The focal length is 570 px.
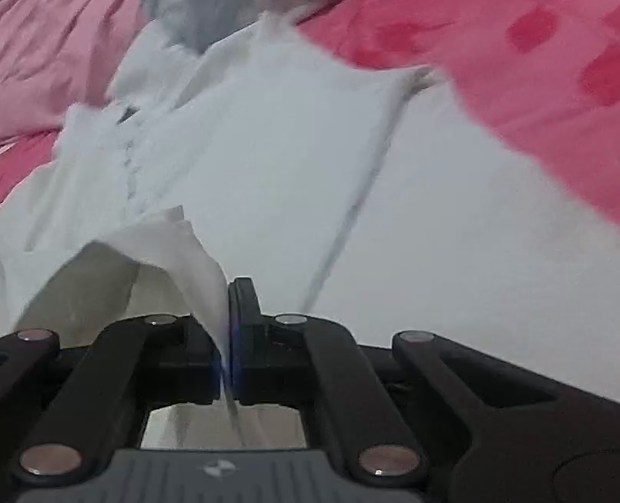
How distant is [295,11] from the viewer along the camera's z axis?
52.8 centimetres

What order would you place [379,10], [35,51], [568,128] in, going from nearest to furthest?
[568,128], [379,10], [35,51]

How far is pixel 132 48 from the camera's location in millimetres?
544

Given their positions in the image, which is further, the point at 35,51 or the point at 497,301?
the point at 35,51

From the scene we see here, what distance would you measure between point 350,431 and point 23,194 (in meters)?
0.55

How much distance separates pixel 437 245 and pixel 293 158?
13.6 centimetres

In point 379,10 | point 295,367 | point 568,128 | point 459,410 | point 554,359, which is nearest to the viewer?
point 459,410

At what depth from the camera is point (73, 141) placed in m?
0.55

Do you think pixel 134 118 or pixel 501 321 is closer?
pixel 501 321

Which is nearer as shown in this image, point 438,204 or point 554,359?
point 554,359

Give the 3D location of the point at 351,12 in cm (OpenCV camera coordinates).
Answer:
(4.3, -21.7, 50.1)

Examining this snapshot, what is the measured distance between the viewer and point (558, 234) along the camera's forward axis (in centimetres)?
24.5

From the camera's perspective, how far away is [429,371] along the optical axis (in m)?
0.08

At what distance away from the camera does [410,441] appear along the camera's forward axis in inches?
2.64

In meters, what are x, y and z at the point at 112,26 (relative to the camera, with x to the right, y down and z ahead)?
(-0.216, -0.248, 0.582)

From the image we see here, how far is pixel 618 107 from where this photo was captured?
0.28m

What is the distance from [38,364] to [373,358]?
52 mm

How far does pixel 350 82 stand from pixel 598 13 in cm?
18.9

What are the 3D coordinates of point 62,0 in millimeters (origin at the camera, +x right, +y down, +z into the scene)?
(-324, -330, 667)

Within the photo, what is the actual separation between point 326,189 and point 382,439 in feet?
0.91

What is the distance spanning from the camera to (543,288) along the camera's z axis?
0.23 metres

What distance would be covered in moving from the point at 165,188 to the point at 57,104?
313 mm

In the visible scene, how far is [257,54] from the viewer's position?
0.49 metres
